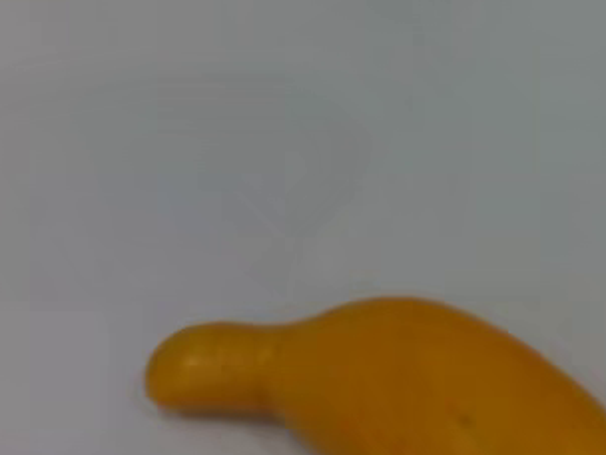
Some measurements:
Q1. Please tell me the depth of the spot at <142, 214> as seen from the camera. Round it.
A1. 27 cm

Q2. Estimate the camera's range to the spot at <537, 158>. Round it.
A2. 26 cm

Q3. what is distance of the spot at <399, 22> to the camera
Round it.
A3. 28 cm

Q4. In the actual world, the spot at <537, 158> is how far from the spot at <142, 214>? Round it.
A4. 9 cm

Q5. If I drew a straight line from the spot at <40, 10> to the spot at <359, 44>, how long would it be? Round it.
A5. 8 cm

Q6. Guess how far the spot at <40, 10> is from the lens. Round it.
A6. 30 cm

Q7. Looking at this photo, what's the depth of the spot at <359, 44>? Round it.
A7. 28 cm

